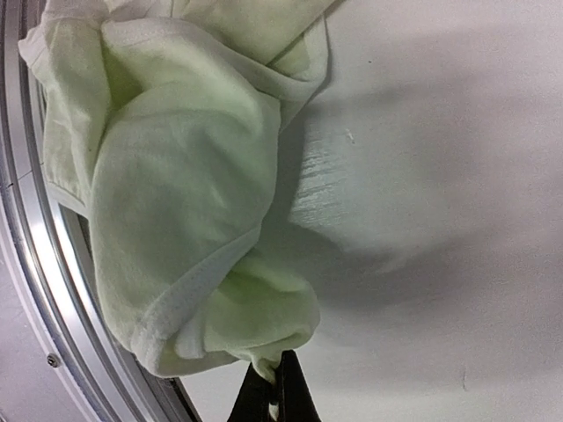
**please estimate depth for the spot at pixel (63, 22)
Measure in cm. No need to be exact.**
6 cm

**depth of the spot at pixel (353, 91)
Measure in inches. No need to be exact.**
4 in

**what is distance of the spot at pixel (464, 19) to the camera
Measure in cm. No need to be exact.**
8 cm

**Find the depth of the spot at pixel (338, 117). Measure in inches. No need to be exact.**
4 in

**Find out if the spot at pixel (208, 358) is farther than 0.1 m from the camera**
no

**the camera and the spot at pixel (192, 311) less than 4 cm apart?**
no

